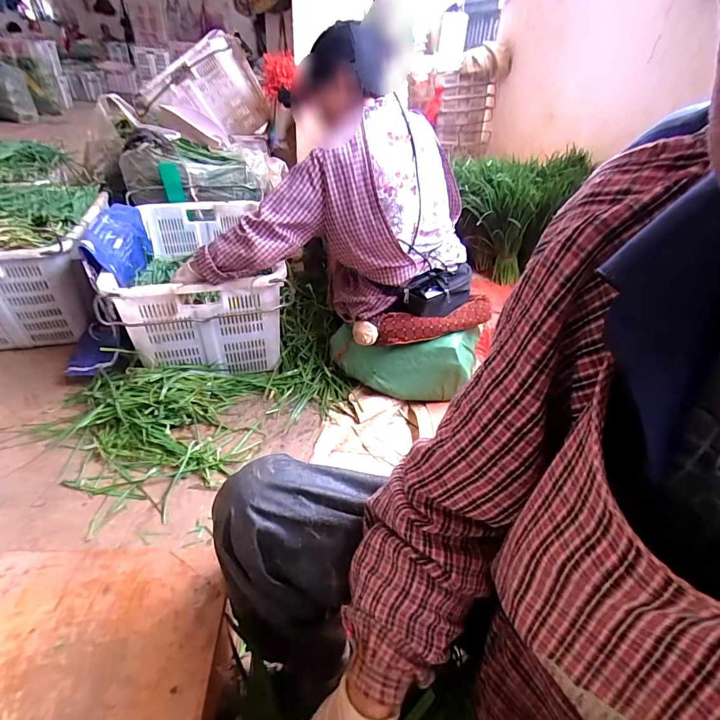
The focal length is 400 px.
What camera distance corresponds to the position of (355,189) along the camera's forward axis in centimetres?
91.9

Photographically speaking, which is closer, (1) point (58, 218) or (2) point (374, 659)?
(2) point (374, 659)

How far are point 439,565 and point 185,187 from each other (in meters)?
1.47

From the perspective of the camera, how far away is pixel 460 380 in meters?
1.12

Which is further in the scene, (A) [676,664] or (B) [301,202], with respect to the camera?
(B) [301,202]

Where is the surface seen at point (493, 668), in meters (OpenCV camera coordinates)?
(0.118, 0.271, 0.355)

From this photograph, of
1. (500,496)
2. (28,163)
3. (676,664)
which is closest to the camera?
(676,664)

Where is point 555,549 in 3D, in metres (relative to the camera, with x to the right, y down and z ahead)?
(0.114, 0.111, 0.236)

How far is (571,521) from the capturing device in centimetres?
22.8

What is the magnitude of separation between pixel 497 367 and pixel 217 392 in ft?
3.15

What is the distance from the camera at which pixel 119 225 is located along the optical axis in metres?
1.15

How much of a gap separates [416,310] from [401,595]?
811mm

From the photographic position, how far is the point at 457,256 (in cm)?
110.0

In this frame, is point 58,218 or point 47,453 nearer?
point 47,453

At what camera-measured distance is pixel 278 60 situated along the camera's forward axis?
148.1 centimetres

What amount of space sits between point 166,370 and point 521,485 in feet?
3.21

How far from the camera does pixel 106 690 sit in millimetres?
436

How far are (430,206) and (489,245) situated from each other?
31.79 inches

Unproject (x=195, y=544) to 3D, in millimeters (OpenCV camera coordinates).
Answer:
(-332, 373, 816)

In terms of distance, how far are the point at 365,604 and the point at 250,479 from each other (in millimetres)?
164

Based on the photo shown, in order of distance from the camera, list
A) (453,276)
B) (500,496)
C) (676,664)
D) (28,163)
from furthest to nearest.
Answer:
(28,163), (453,276), (500,496), (676,664)

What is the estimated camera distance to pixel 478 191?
1.69 m

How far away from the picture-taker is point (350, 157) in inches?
35.22
